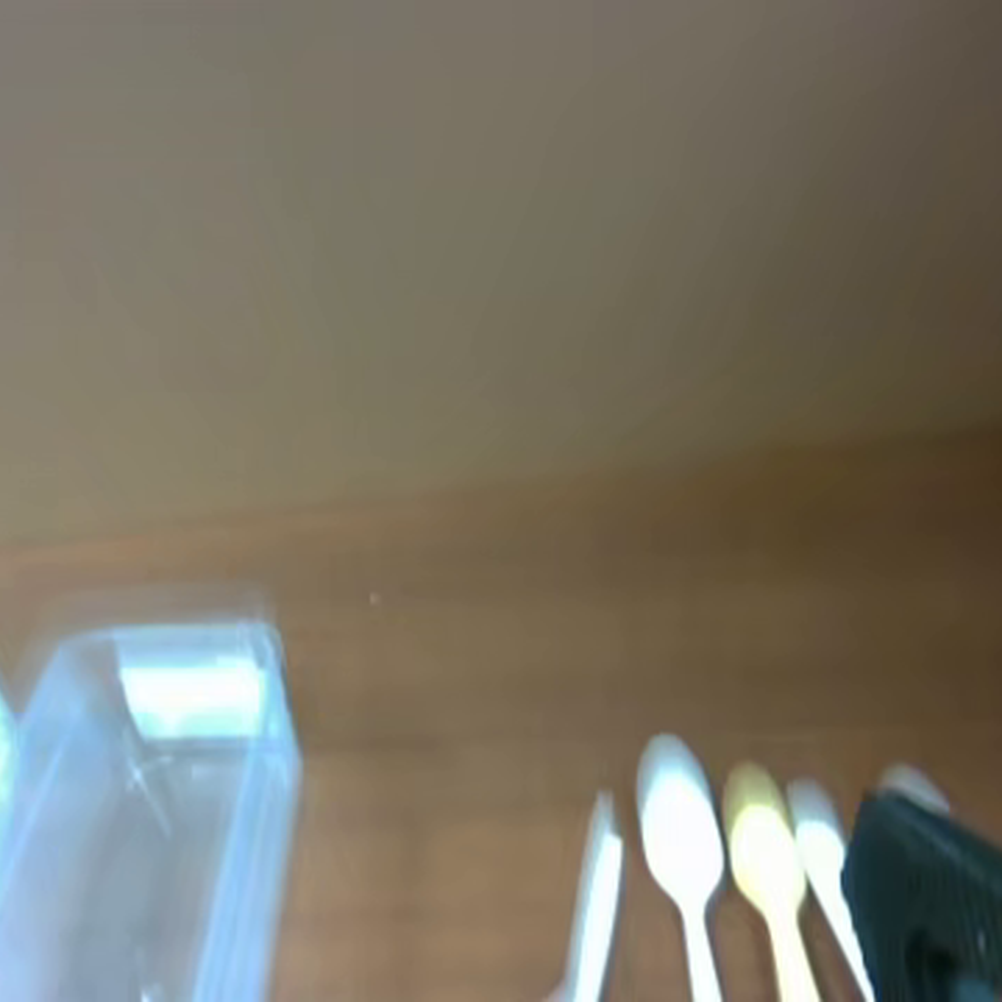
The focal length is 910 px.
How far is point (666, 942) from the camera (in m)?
0.427
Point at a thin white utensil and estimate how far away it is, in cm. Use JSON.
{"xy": [764, 850], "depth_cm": 44.9}
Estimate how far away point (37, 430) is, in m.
0.668
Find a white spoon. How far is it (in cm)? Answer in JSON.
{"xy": [677, 819], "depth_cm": 46.8}
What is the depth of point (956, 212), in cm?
56.9
